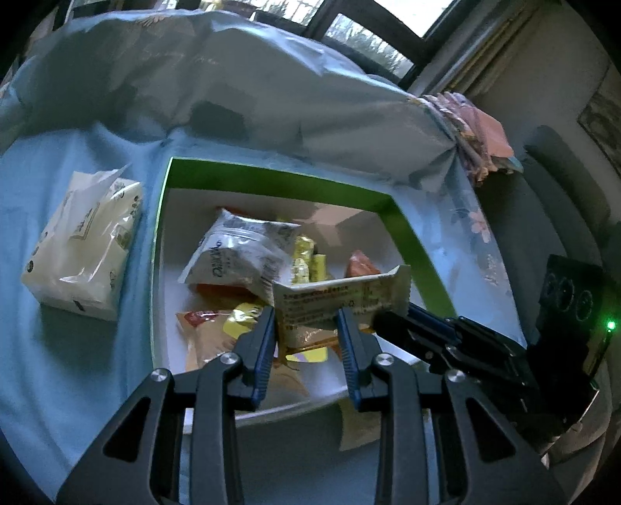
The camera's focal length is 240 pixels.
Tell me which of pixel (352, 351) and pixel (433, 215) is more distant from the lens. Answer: Pixel (433, 215).
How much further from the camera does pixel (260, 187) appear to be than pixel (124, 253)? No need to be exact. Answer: Approximately 8 cm.
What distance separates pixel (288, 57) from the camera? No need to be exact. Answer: Approximately 32 cm.
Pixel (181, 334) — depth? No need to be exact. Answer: Approximately 16 cm.
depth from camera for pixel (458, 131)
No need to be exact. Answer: Approximately 59 cm.
